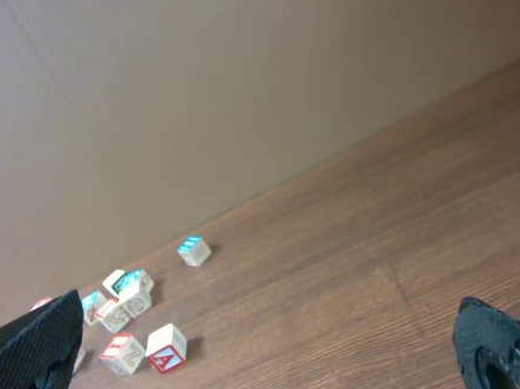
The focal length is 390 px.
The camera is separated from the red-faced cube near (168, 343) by 37.7 cm.
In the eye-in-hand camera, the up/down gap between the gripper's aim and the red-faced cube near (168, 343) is 23.7 cm down.
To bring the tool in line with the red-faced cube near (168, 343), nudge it left.
